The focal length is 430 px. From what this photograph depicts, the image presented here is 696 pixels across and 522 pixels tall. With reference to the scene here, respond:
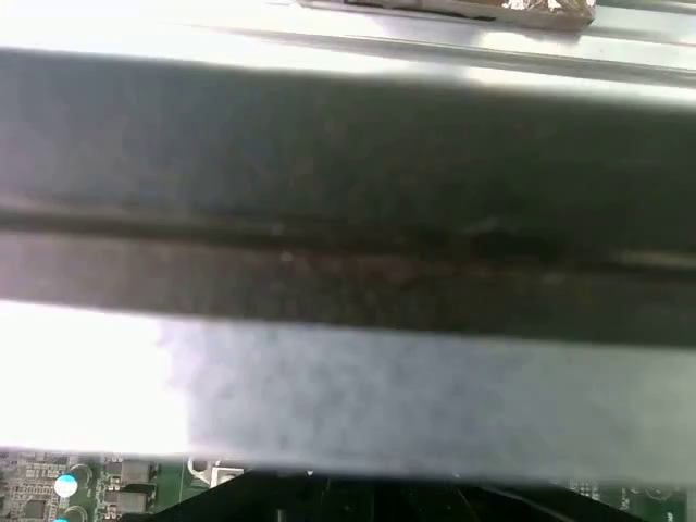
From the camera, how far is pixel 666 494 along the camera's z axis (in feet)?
0.553

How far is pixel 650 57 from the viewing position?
0.700 ft

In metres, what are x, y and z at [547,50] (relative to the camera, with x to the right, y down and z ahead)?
(0.100, -0.106, 0.210)

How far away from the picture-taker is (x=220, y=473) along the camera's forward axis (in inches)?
6.29

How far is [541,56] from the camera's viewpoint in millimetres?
210

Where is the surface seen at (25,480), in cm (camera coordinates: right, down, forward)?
(-11.8, 7.9, 15.8)

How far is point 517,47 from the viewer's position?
8.25 inches

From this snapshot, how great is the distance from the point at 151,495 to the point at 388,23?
22.8cm

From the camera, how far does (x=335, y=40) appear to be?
0.681 feet

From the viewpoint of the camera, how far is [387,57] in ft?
0.687

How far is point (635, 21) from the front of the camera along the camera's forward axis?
0.711 feet

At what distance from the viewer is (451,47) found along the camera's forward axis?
20.9 cm

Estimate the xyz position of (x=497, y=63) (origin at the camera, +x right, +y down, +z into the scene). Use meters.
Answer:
(0.076, -0.101, 0.213)
